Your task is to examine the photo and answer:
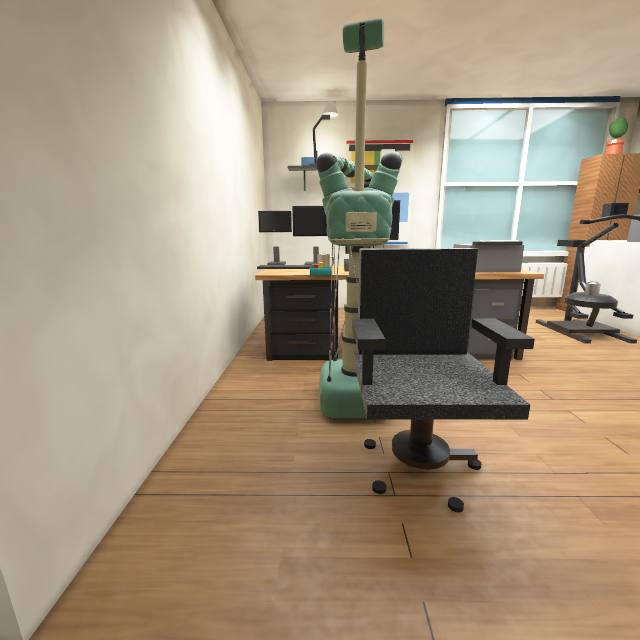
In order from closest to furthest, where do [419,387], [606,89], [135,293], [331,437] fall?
[419,387] < [135,293] < [331,437] < [606,89]

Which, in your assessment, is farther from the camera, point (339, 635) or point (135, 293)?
point (135, 293)

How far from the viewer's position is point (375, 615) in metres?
0.973

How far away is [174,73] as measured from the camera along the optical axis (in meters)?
1.829

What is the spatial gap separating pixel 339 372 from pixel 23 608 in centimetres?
162.2

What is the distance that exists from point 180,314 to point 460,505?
1.638 meters

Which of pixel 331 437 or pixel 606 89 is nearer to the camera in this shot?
pixel 331 437

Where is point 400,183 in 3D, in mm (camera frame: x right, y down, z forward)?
(1068, -1810, 4487)

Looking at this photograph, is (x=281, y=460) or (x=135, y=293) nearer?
(x=135, y=293)

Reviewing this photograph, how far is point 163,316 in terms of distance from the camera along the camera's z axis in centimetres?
169.6

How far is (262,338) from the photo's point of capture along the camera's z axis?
353.9 centimetres

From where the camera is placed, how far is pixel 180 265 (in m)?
1.897

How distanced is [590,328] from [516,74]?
2821 millimetres

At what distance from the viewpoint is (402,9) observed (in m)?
2.562

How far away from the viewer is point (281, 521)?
129.3 centimetres

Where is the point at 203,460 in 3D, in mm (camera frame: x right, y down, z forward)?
(-566, 682, 1643)

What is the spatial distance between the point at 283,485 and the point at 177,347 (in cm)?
92.6

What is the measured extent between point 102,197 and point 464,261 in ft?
4.987

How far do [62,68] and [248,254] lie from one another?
8.359 feet

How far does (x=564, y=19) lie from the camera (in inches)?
106.14

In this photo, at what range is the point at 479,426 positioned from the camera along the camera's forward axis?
1914mm

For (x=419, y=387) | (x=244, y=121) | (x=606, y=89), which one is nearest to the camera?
(x=419, y=387)

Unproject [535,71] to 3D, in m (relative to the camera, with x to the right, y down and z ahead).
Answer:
(2.274, -2.622, 3.570)
